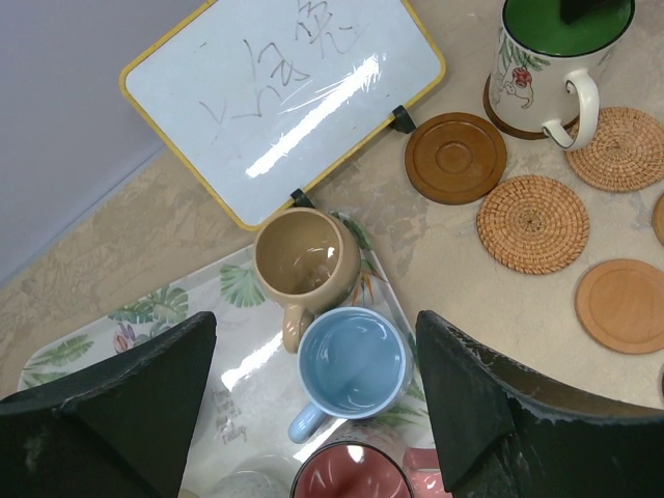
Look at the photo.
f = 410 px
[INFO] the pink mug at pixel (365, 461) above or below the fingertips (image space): below
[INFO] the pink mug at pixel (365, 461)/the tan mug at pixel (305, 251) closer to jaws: pink mug
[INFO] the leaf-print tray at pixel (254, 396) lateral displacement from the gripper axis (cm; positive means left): 7.8
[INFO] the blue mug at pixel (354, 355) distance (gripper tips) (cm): 27.1
